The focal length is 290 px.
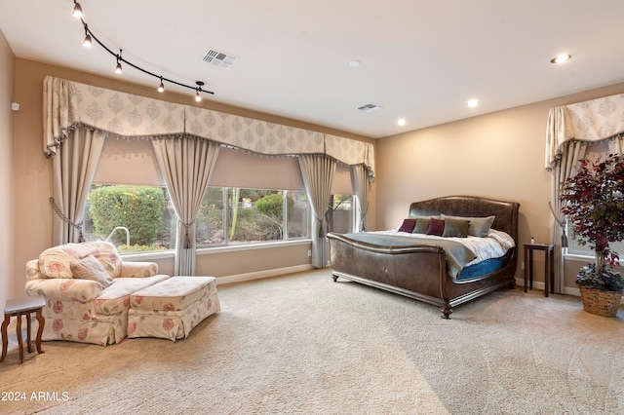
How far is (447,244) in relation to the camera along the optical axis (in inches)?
137

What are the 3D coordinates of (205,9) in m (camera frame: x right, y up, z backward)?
(-0.87, 1.62, -2.36)

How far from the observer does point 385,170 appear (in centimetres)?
655

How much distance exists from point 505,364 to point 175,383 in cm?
252

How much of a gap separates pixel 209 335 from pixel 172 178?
2238mm

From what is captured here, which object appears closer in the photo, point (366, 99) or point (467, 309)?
point (467, 309)

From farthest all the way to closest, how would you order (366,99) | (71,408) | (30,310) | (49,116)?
(366,99), (49,116), (30,310), (71,408)

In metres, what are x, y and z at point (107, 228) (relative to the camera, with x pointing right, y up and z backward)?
(-2.64, -0.27, -3.73)

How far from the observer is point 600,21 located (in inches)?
97.4

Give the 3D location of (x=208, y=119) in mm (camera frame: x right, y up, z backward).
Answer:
(-1529, 1299, -4246)

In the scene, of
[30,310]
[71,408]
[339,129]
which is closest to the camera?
[71,408]

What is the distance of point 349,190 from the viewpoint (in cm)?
634

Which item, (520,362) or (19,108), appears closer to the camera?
(520,362)

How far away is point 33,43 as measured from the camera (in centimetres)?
288

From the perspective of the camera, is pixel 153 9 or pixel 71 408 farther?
pixel 153 9

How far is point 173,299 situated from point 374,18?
10.1 ft

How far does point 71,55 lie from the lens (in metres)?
3.09

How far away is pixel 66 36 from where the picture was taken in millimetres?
2746

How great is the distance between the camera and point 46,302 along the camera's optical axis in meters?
2.54

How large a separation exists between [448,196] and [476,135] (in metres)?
1.15

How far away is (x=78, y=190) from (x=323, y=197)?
12.2 feet

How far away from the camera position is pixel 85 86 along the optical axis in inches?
134

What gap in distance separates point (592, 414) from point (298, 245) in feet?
14.1
